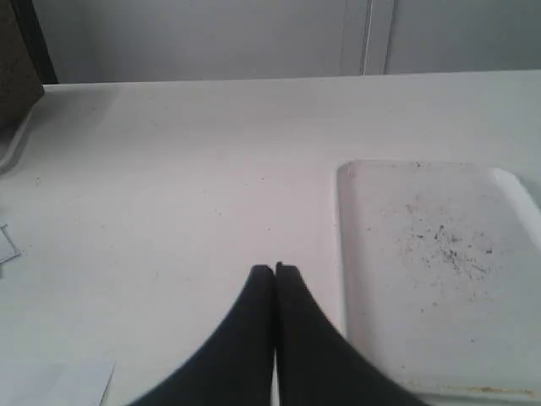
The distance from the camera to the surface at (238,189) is 448 mm.
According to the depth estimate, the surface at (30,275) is 349 mm from the camera.
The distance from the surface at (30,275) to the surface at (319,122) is 380 mm.
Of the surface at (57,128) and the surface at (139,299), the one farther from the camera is the surface at (57,128).
